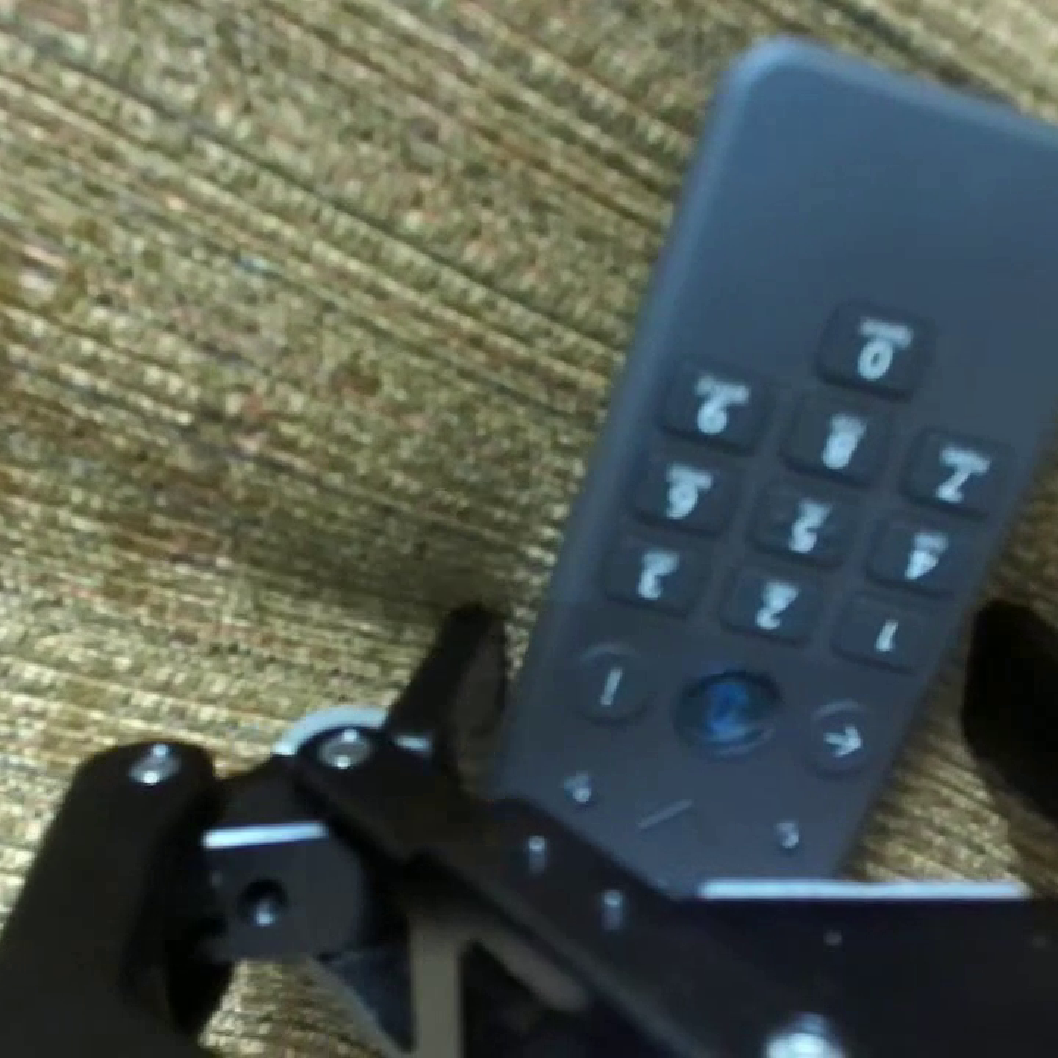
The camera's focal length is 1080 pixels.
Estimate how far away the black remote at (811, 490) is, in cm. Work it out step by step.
Actual span ~ 4.7 cm
Edge pixels: (607, 415), (993, 557)
Span in pixels = sqrt((993 - 607)**2 + (557 - 415)**2) = 411 px
Depth = focal length * actual span / span in pixels = 1080 * 4.7 / 411 = 12.4 cm
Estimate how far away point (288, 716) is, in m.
0.14
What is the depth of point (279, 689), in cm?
13.4
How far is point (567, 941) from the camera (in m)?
0.08
